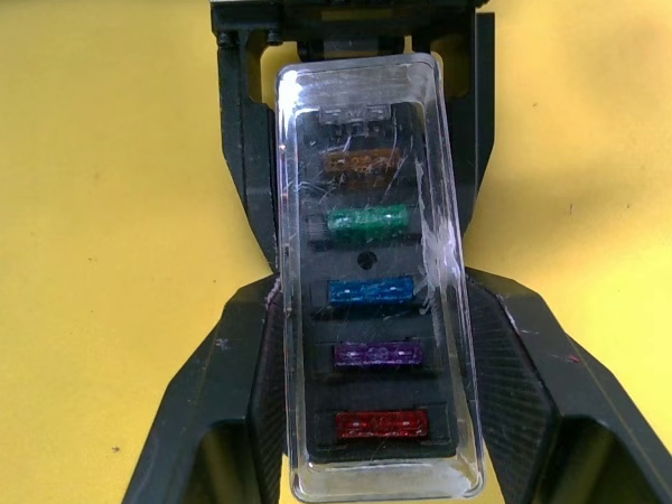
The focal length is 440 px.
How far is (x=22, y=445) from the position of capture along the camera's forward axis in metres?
0.122

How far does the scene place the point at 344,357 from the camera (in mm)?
91

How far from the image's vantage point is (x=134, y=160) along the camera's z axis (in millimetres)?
145

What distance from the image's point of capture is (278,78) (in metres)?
0.104

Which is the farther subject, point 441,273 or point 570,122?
point 570,122

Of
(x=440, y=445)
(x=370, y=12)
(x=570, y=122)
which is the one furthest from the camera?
(x=570, y=122)

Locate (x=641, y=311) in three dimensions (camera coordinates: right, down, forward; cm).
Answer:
(9.1, 1.8, 13.1)

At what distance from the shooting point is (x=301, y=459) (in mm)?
89

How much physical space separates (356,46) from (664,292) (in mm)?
121

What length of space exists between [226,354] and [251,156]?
69 millimetres

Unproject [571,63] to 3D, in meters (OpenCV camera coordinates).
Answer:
(0.085, -0.068, 0.155)

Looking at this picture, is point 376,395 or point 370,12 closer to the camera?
point 376,395

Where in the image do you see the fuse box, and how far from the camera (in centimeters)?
(378,314), 9.5 centimeters

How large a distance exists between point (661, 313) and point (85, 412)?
17.2cm

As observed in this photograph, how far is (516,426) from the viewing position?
6.8cm

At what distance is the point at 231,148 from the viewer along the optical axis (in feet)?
0.402

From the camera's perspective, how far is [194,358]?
2.67 inches

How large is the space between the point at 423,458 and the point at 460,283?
36 millimetres
